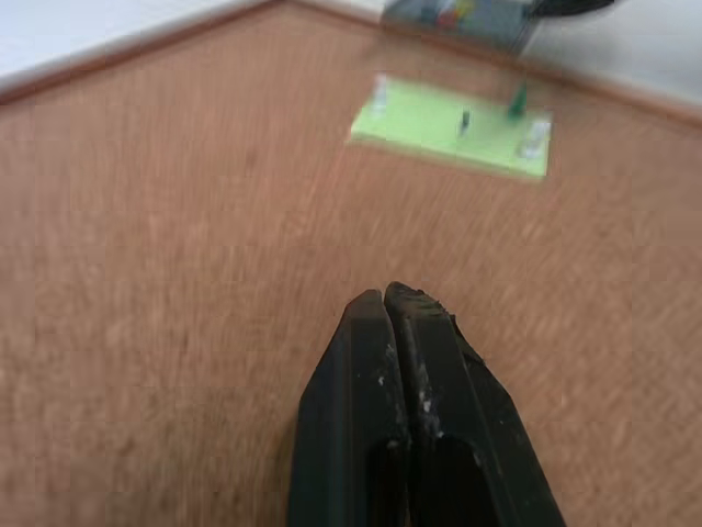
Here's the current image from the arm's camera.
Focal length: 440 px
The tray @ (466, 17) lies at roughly 11.6 inches from the camera.
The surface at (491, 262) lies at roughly 5.1 inches from the camera.
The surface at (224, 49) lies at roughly 9.1 inches from the camera.
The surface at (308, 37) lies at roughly 9.9 inches from the camera.
